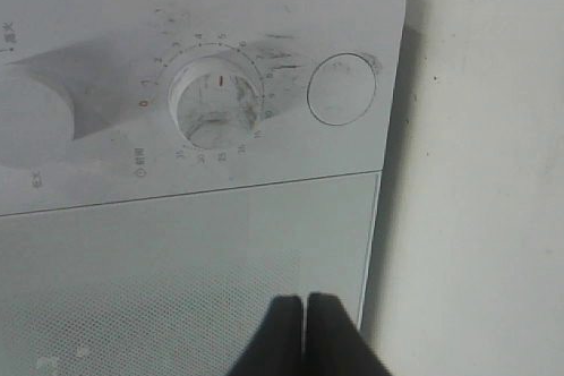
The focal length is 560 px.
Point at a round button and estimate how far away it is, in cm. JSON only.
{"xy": [342, 86], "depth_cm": 26.9}
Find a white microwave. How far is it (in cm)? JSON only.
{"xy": [163, 116], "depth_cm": 24.4}
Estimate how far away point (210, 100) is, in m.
0.23
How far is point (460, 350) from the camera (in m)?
0.28
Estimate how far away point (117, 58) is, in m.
0.23
